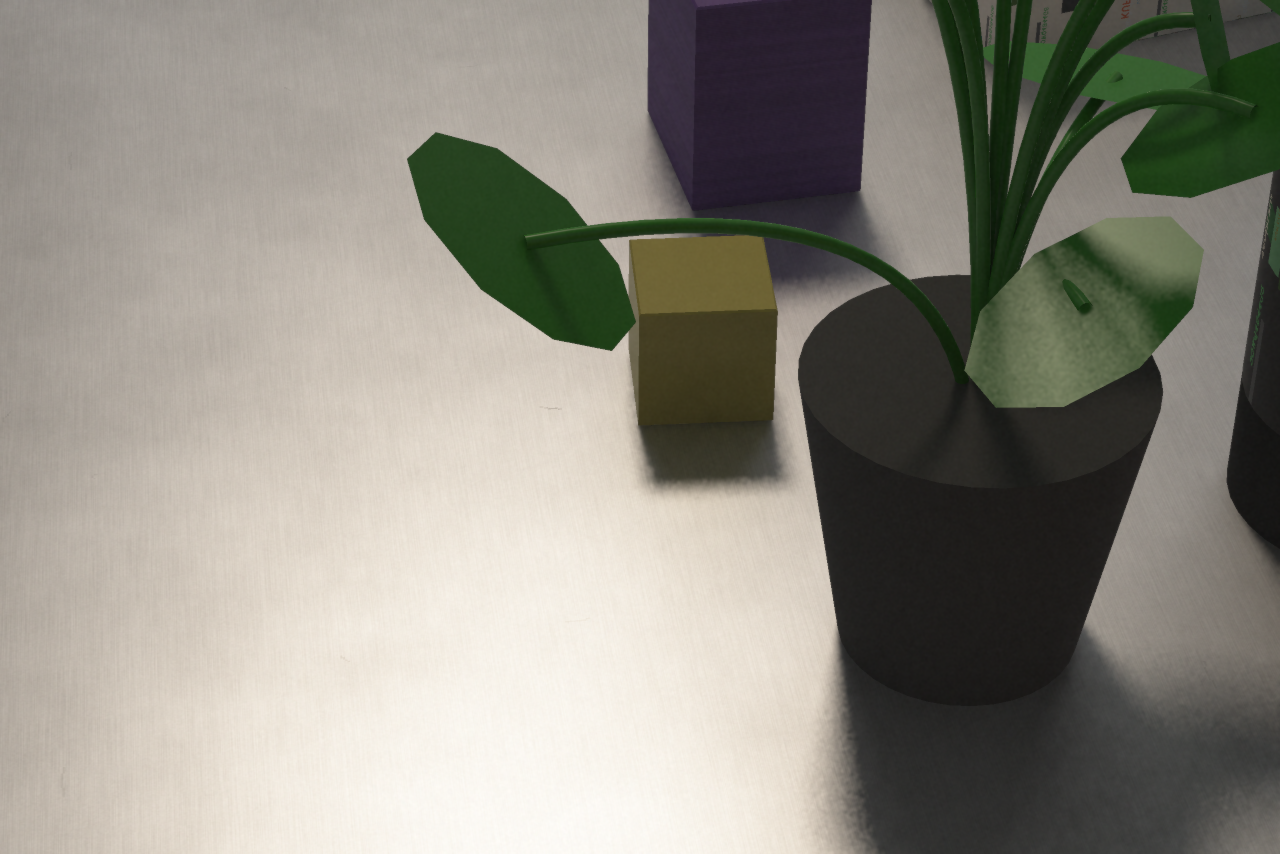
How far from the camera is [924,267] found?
1.06 meters

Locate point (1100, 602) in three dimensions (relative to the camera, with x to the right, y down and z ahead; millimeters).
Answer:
(140, 53, 914)

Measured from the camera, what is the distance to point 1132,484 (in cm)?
84.6

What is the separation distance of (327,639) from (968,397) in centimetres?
20.7

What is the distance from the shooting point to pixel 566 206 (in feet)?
2.59

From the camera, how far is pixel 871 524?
0.84 metres

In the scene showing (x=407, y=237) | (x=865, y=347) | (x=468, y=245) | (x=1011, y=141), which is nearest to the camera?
(x=468, y=245)

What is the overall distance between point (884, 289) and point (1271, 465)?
139 millimetres

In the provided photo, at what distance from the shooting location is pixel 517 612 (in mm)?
908

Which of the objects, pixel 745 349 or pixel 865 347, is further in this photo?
pixel 745 349

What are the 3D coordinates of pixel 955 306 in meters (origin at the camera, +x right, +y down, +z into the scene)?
(0.092, -0.035, 0.877)

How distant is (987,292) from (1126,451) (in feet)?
0.19

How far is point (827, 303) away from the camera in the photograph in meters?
1.04

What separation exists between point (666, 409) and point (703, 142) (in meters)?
0.13

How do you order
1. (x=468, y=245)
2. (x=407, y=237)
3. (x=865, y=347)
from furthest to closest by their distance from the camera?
(x=407, y=237)
(x=865, y=347)
(x=468, y=245)

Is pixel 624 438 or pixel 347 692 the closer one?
pixel 347 692

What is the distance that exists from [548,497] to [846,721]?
137mm

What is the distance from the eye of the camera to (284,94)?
115.2 centimetres

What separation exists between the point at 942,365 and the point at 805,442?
0.427ft

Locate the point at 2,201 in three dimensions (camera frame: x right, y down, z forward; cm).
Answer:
(-23.1, -8.2, 109.0)

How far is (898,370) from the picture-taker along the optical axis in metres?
0.85

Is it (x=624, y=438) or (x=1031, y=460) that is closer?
(x=1031, y=460)

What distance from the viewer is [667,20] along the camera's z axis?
1.09 meters
